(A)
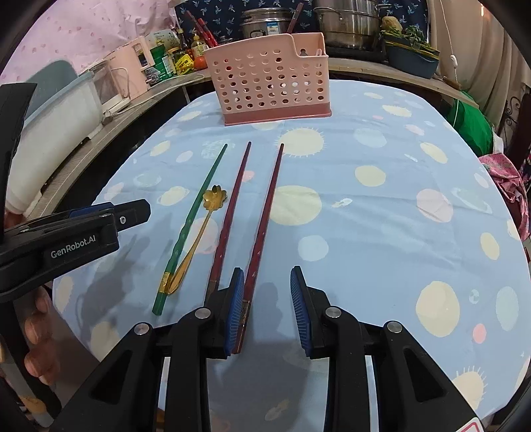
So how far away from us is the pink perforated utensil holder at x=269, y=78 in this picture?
0.253 metres

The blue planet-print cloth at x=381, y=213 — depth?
0.169 metres

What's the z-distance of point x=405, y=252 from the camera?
0.142 metres

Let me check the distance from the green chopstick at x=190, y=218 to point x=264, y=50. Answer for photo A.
0.251 metres

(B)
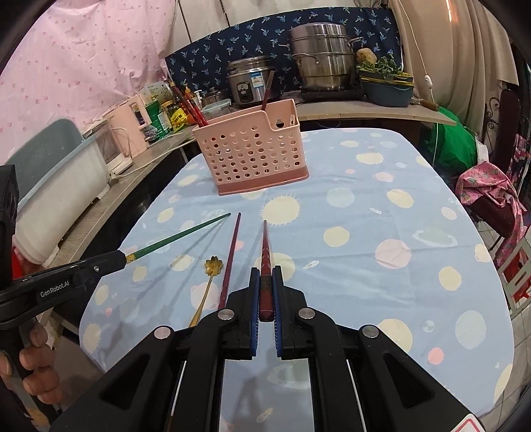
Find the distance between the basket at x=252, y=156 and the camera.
0.352 metres

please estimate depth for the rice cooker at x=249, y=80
0.786 metres

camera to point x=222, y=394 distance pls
0.148 metres

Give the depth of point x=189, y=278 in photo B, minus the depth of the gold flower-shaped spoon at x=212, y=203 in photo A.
0.065 metres

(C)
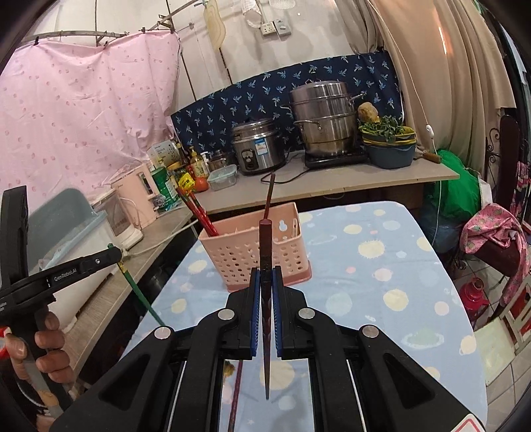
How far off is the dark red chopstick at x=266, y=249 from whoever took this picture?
0.106 metres

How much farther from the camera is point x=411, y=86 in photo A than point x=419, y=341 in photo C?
0.246 metres

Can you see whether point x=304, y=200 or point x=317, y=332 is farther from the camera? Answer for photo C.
Point x=304, y=200

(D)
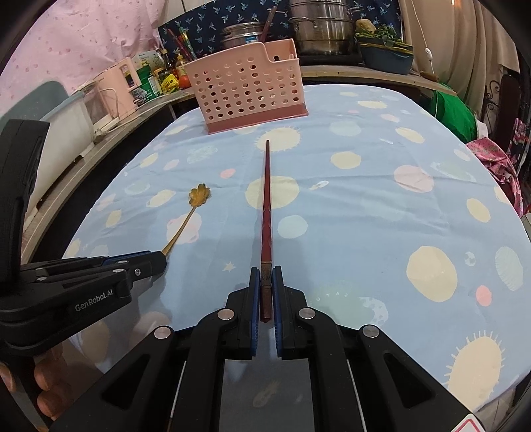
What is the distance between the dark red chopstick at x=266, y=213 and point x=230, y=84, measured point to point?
0.246 metres

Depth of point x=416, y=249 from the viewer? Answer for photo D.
0.126 metres

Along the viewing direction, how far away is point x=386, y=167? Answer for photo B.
0.350 metres

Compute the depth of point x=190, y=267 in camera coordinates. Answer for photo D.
0.161 metres

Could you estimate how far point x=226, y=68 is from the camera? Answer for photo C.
1.045 metres

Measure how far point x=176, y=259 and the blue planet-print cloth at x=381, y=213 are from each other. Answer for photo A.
0.195 metres

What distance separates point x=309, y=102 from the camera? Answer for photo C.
0.709 metres

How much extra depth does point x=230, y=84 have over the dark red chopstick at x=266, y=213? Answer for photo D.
0.104 metres

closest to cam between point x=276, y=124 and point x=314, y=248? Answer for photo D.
Point x=314, y=248

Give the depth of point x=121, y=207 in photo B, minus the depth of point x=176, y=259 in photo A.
0.427 metres

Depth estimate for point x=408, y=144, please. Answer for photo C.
0.588 metres

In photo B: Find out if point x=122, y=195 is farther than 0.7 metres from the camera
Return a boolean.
False

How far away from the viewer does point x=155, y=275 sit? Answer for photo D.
0.162 metres

